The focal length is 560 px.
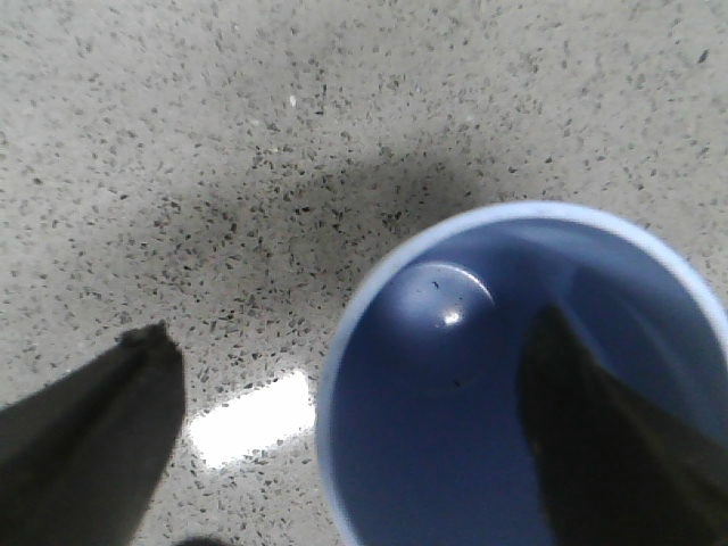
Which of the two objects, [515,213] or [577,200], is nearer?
[515,213]

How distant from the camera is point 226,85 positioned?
0.202m

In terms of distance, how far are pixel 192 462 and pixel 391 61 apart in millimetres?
161

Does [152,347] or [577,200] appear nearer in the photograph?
[152,347]

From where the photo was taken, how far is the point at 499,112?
0.205 m

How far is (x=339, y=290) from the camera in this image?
20.3 centimetres

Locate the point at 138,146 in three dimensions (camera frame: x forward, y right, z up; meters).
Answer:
(0.201, -0.081, 0.036)

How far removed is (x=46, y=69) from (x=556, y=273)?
18.6 cm

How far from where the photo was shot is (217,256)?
20.2cm

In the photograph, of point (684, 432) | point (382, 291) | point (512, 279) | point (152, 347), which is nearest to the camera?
point (684, 432)

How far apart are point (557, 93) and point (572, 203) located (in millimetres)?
40

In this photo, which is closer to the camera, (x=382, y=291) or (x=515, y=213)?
(x=515, y=213)

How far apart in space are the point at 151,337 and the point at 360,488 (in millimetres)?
51

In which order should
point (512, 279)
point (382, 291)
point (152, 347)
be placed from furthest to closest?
point (382, 291) > point (512, 279) > point (152, 347)

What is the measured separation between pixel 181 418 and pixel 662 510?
80 millimetres

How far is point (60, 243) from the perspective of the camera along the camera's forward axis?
20.0 cm

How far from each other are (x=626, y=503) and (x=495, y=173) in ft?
0.471

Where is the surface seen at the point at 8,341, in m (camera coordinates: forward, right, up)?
(0.199, -0.126, -0.033)

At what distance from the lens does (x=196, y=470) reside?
201 mm

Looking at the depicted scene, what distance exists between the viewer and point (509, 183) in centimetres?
20.5

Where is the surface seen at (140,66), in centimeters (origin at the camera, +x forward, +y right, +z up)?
(20.1, -8.0, 6.5)

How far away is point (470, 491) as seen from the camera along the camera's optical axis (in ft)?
0.457

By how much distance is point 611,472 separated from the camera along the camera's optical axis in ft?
0.263
